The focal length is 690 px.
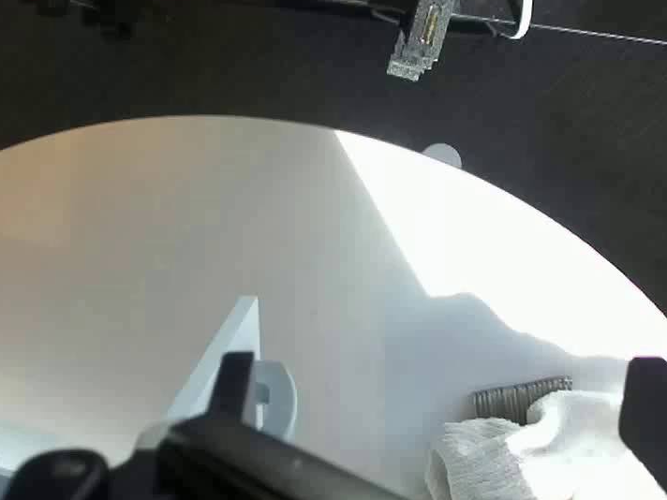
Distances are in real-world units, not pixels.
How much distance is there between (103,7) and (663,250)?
3.806ft

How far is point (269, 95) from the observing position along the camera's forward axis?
50.00 inches

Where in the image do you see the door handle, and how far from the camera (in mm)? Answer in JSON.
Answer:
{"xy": [277, 400], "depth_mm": 309}

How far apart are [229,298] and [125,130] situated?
155 millimetres

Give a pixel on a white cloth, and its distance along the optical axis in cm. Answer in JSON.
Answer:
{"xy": [517, 464], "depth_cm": 51.2}

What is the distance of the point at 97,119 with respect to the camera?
1.29 metres

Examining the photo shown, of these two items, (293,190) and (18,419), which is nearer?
(293,190)

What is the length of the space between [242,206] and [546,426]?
29.0 cm

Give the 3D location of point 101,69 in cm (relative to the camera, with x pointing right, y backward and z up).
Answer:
(-42.7, -126.7, 33.1)

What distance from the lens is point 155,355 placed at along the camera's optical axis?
0.57 metres

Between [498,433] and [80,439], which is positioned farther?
[80,439]

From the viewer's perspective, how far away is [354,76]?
1.26 metres

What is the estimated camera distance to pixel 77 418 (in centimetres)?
58.9

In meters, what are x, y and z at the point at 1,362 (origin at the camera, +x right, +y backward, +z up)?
(-0.287, -0.581, -0.097)

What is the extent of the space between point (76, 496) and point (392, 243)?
0.46 metres

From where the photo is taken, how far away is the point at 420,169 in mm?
526

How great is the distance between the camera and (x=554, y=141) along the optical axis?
1277 millimetres

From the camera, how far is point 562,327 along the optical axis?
1.805 ft

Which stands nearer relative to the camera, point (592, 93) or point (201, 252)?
point (201, 252)
